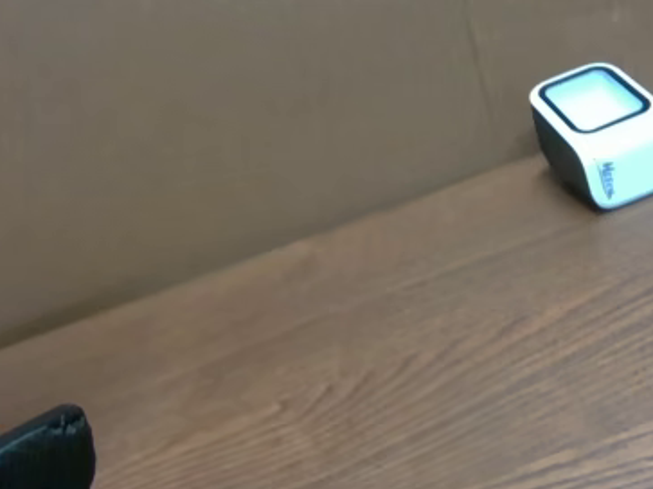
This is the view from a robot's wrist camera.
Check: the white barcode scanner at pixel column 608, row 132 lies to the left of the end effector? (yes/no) No.
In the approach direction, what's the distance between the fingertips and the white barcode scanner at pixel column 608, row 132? I'd say 15.7in.
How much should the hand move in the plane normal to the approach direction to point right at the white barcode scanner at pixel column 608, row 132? You'd move 7.1in to the right and 2.6in down.
